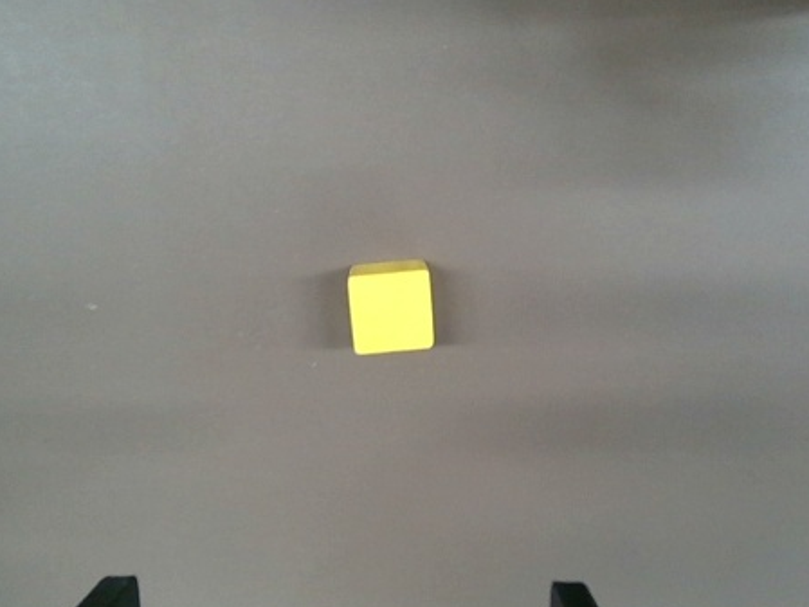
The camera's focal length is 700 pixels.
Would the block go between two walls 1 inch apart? No.
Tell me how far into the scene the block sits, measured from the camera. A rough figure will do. Approx. 17 inches.
